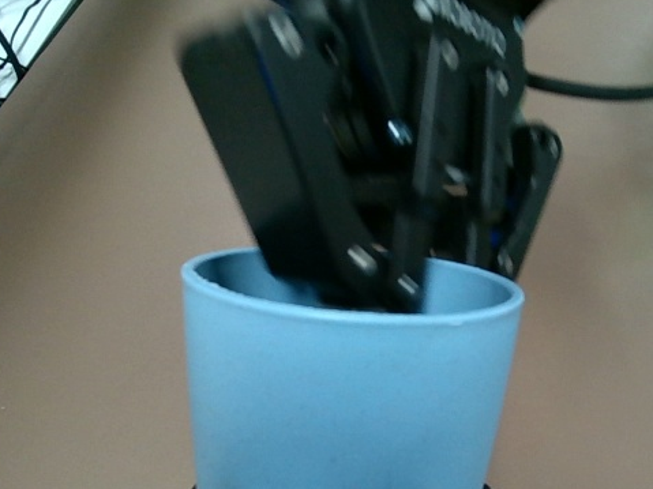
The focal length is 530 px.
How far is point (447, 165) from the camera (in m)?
0.142
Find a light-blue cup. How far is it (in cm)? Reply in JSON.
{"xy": [346, 424], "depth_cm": 10.4}
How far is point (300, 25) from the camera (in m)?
0.109
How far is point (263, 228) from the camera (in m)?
0.116
